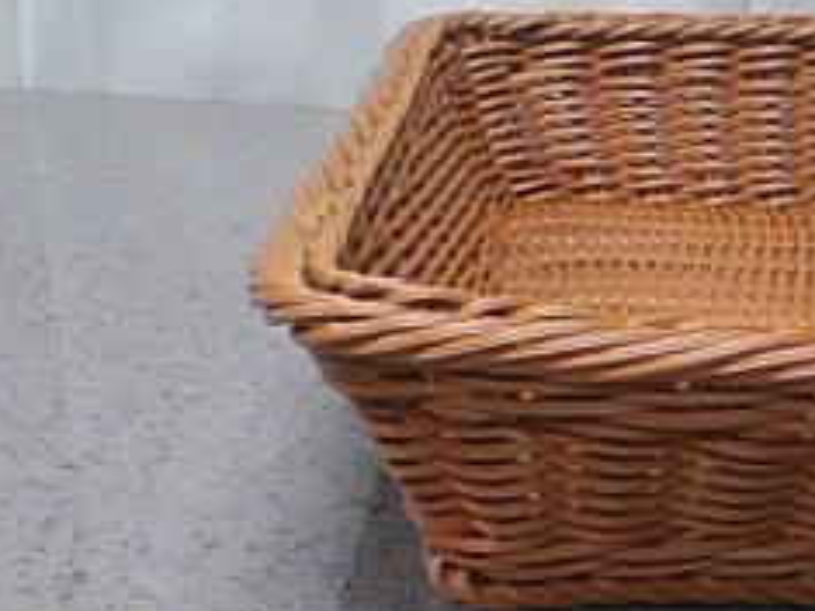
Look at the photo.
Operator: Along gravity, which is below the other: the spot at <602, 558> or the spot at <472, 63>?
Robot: the spot at <602, 558>
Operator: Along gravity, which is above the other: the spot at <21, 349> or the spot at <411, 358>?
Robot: the spot at <411, 358>
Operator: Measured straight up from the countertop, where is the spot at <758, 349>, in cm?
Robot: 6.6 cm
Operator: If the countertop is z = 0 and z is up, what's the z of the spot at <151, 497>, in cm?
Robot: 0.0 cm
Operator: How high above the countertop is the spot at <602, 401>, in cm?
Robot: 5.4 cm
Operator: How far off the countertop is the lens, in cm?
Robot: 15.3 cm
